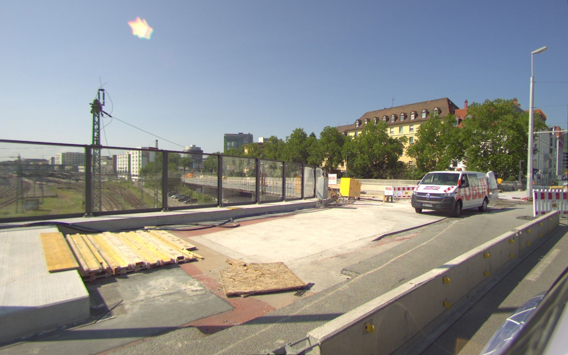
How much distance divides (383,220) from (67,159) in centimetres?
994

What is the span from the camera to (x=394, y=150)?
239ft

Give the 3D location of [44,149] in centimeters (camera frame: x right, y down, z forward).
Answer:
(-571, -58, 712)

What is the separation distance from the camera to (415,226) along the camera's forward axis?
9695 mm

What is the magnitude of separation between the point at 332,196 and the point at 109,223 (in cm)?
1320

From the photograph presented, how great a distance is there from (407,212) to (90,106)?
1841cm

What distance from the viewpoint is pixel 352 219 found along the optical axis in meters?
10.7

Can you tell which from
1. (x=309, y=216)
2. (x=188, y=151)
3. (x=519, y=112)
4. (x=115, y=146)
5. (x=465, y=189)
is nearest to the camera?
(x=115, y=146)

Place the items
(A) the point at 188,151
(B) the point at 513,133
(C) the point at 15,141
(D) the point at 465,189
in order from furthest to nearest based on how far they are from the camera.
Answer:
(B) the point at 513,133, (D) the point at 465,189, (A) the point at 188,151, (C) the point at 15,141

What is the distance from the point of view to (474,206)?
13.7 m

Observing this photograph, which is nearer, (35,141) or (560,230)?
(35,141)

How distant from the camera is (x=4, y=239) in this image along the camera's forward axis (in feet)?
17.3

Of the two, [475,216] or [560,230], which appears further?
[475,216]

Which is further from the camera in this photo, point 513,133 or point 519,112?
point 519,112

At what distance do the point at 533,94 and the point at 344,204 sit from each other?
21.2 meters

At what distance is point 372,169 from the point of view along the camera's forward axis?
73075mm

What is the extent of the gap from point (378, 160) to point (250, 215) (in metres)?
67.7

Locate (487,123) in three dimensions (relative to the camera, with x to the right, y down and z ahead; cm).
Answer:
(3882, -910, 5484)

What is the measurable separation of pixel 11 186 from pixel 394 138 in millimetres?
77610

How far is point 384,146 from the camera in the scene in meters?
71.9

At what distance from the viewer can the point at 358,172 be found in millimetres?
76805

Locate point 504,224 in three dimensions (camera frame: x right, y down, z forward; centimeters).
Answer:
(735, 158, 962)

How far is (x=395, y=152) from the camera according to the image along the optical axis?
7257 centimetres
